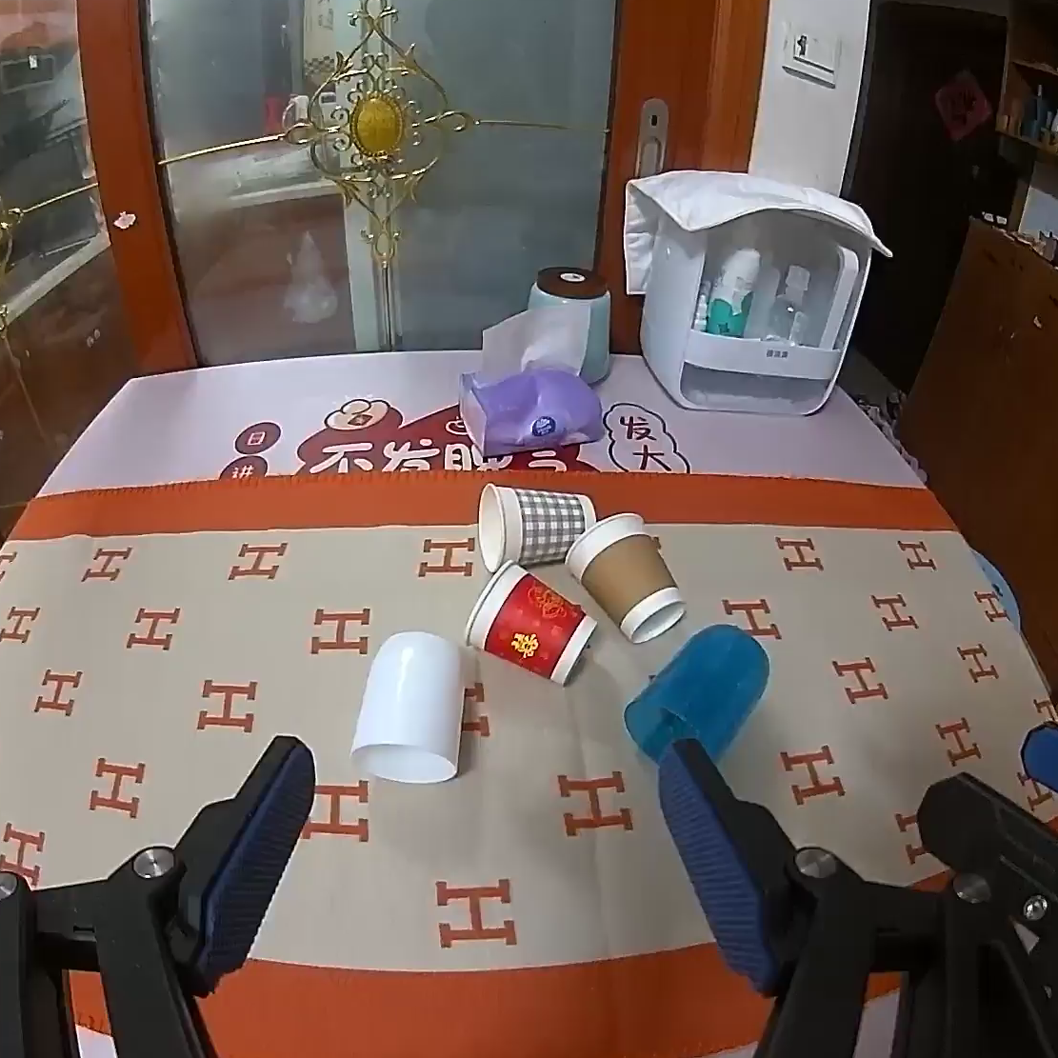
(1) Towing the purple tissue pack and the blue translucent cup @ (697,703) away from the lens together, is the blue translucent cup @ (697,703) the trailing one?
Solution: yes
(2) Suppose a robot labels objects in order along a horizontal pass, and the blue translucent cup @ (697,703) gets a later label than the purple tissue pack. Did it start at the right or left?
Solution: left
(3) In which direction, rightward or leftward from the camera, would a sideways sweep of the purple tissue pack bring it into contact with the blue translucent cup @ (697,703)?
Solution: rightward
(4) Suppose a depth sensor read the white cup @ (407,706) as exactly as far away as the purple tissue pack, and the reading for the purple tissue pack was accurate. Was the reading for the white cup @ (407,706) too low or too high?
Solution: too high
